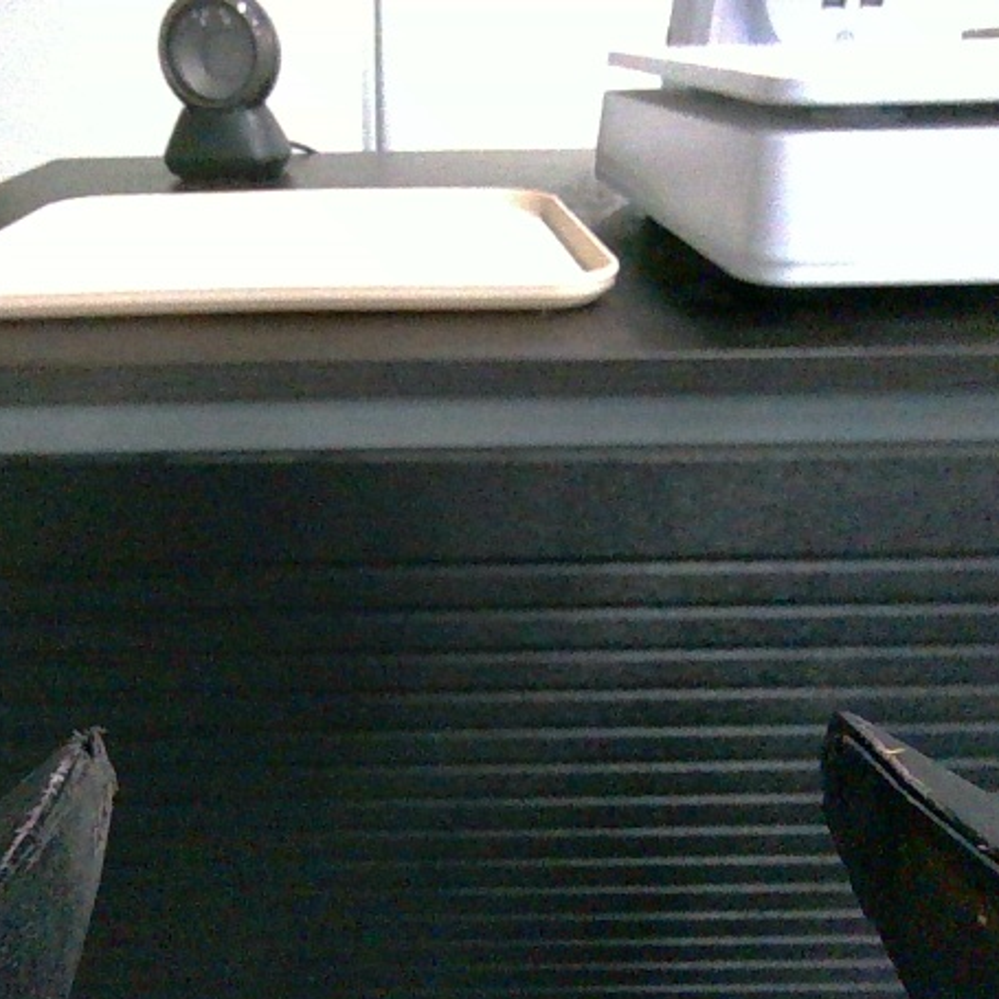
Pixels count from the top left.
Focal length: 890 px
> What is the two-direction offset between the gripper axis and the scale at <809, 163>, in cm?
14.5 cm to the right and 2.9 cm up
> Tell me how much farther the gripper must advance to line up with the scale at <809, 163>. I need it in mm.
263 mm
